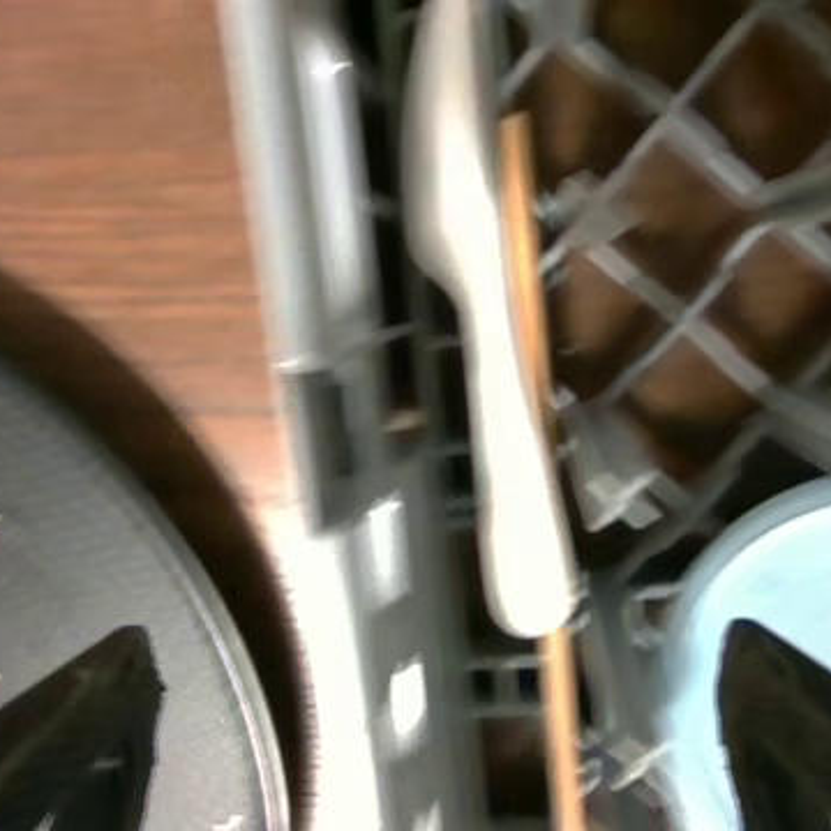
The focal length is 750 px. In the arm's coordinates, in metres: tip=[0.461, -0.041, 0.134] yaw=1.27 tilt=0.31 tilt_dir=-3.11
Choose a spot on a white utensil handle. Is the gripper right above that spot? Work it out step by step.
White utensil handle: pixel (520, 522)
Where the gripper would land: (482, 485)
Gap right in the picture ≈ 0.011 m
Gap up in the picture ≈ -0.010 m
Picture right, in the arm's axes = (cos(yaw), sin(yaw)) = (cos(1.27), sin(1.27)) = (0.296, 0.955)
Picture up, in the arm's axes = (-sin(yaw), cos(yaw)) = (-0.955, 0.296)
Move = gap right * picture right + gap up * picture up = 0.011 * (0.296, 0.955) + (-0.010) * (-0.955, 0.296) = (0.013, 0.008) m
New position = tip + move = (0.461, -0.041) + (0.013, 0.008) = (0.474, -0.033) m
Distance to move = sqrt(0.013^2 + 0.008^2) = 0.015 m
Lined up (within 0.02 m)? 0.015 < 0.02, so yes
